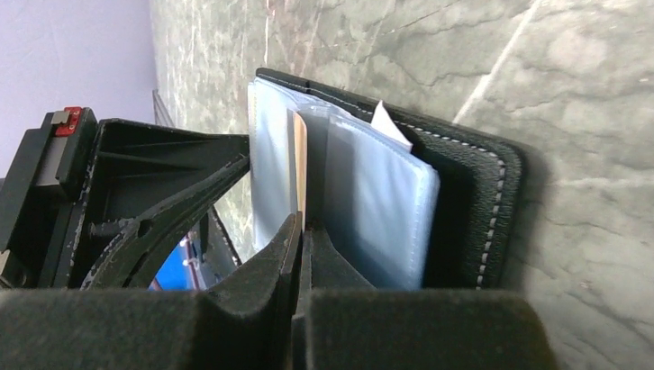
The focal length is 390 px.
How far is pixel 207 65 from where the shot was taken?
315mm

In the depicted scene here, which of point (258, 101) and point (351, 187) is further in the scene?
point (258, 101)

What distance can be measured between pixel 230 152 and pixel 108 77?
22.19 inches

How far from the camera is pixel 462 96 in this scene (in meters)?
0.094

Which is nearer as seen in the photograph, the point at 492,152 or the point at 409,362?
the point at 409,362

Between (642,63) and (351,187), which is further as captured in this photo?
(351,187)

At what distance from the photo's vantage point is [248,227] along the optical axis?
283 millimetres

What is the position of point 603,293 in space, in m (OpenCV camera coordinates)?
(0.051, 0.020, 0.073)

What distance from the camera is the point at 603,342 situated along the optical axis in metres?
0.075

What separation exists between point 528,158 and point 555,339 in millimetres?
38

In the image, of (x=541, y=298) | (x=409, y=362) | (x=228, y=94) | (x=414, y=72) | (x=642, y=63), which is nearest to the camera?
(x=409, y=362)

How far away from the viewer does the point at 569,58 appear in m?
0.071

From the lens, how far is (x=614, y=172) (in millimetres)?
68

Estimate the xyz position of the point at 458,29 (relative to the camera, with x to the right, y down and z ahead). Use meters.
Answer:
(0.031, -0.037, 0.092)

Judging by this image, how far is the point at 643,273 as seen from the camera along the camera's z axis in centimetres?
6.7

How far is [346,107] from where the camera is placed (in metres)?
0.135

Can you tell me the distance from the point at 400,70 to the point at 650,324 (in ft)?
0.262

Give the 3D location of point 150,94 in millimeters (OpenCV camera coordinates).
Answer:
(-318, -163, 692)

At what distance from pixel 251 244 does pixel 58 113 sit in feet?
0.489

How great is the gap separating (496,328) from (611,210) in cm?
5.3

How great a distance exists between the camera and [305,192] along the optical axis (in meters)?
0.151

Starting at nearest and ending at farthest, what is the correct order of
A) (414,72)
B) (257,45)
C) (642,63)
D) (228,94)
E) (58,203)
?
(642,63)
(414,72)
(58,203)
(257,45)
(228,94)

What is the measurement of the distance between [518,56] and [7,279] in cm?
15.8
